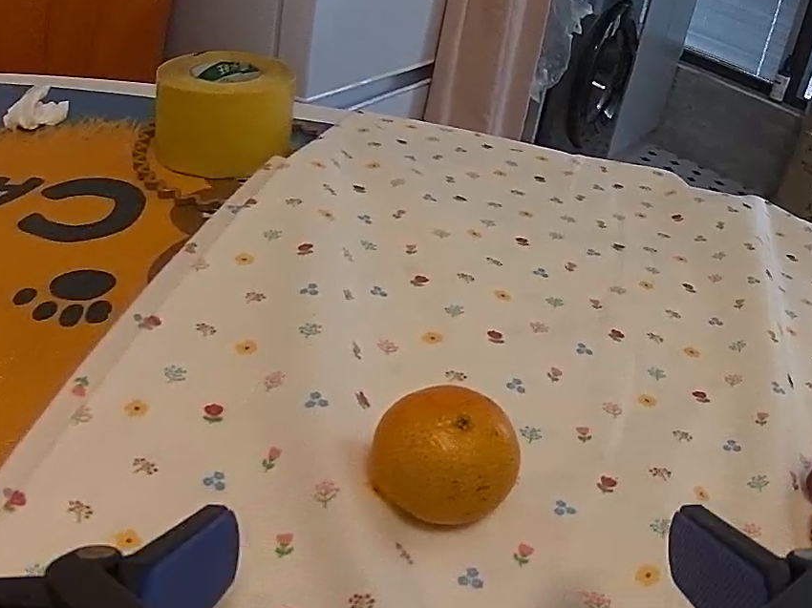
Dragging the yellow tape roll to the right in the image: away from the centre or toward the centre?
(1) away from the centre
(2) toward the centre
2

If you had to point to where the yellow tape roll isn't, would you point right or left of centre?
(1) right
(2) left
1

